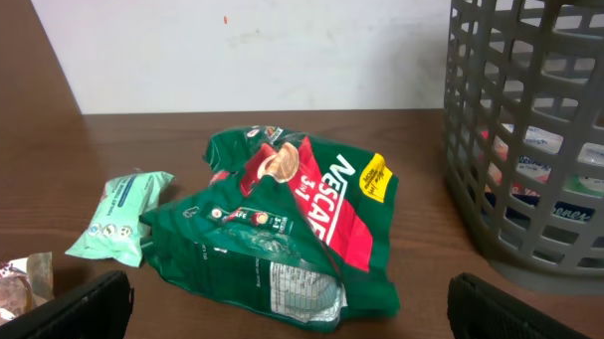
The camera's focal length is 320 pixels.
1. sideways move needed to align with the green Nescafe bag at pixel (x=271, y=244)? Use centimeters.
left by 1.3 centimeters
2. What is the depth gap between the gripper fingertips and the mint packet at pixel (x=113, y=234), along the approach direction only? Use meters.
approximately 0.196 meters
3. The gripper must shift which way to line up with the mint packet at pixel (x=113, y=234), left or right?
left
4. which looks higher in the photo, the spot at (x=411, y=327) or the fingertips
the fingertips
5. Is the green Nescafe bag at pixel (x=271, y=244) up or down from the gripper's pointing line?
down
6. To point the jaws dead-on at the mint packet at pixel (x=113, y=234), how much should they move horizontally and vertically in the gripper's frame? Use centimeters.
left by 17.9 centimeters / down by 12.5 centimeters
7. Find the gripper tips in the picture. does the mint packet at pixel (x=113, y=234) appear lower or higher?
higher
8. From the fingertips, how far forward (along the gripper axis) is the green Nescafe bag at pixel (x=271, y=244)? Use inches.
approximately 4.6 inches
